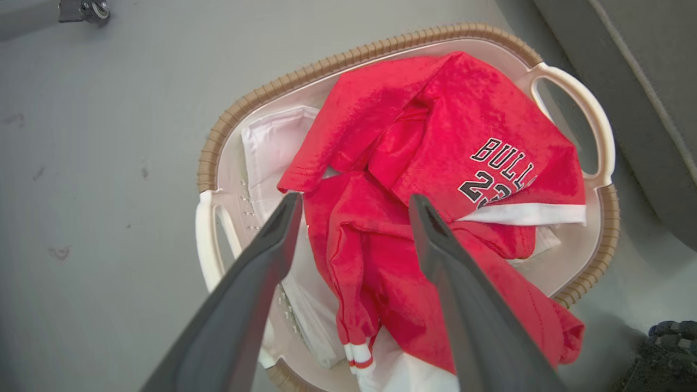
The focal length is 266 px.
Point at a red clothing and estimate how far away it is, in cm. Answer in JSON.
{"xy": [435, 119], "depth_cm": 23.1}
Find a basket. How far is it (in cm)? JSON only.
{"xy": [337, 59], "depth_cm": 19.9}
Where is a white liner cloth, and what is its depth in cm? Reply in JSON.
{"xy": [272, 147], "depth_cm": 21.7}
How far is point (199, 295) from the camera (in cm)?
29.8
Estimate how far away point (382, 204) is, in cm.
21.0
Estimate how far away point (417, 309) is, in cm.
17.0
